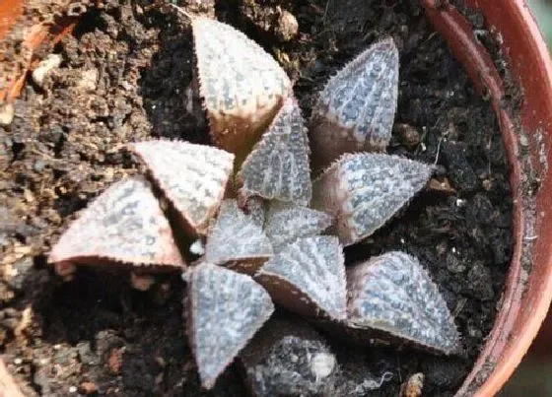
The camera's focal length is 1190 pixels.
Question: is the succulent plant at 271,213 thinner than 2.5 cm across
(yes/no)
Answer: no

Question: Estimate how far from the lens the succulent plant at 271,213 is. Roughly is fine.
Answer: 17 cm

